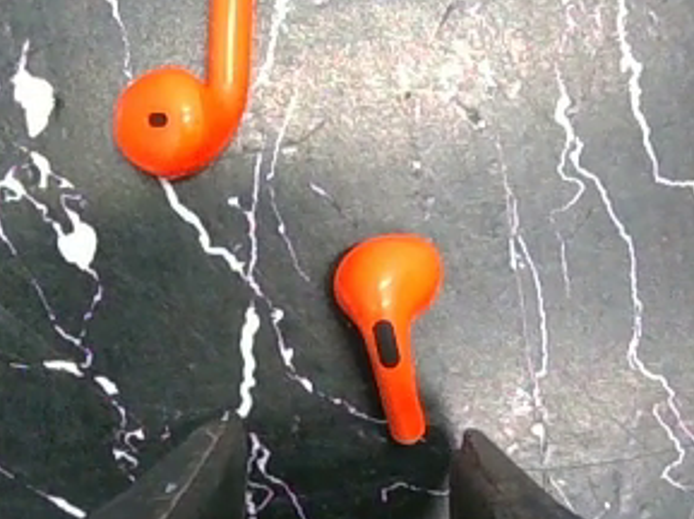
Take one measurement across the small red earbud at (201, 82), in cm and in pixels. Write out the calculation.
True size ≈ 2.9 cm
Opposite edges: (138, 167), (254, 13)
Size in pixels = sqrt((254 - 138)^2 + (167 - 13)^2) = 193 px
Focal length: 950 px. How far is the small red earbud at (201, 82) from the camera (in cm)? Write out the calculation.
Distance from the camera = focal length * true size / size in pixels = 950 * 2.9 / 193 = 14.3 cm
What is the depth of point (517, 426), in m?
0.157
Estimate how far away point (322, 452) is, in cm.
15.3
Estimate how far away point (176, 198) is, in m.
0.145
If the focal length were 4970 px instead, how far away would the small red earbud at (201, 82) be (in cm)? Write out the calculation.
Distance from the camera = focal length * true size / size in pixels = 4970 * 2.9 / 193 = 74.7 cm
